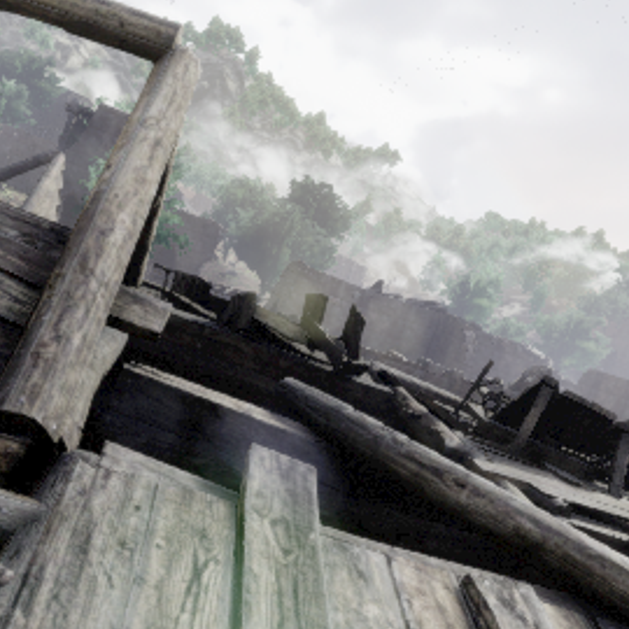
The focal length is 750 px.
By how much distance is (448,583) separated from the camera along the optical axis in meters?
4.60

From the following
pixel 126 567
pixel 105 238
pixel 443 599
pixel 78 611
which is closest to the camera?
pixel 78 611

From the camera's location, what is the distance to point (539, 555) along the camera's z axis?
17.9 ft

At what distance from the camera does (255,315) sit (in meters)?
10.6

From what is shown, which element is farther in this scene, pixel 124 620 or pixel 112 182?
pixel 112 182

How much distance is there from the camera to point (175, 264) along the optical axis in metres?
50.5

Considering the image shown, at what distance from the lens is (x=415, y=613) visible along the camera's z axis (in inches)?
163

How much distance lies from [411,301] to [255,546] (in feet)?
148

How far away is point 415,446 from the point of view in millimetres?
6537

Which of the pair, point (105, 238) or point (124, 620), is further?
point (105, 238)

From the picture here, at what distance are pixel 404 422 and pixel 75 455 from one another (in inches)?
289

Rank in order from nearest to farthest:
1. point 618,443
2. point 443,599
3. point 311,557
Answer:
point 311,557
point 443,599
point 618,443

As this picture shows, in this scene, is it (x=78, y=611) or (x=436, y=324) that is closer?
(x=78, y=611)

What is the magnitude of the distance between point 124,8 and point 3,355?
4.59 m

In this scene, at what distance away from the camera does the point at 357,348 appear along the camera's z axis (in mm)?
11885

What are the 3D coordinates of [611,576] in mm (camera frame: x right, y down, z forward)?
(2055, 1833, 5123)

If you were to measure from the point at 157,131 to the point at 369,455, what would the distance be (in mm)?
3441

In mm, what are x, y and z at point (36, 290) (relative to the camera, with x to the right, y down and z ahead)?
(-1994, -158, 5284)

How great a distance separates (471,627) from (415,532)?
9.79 ft

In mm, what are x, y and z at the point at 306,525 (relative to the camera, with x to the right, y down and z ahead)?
(-51, 1267, 4353)

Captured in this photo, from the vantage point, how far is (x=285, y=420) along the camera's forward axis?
23.5 ft

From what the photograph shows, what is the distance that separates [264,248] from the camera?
197 ft

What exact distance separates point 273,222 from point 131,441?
54114mm
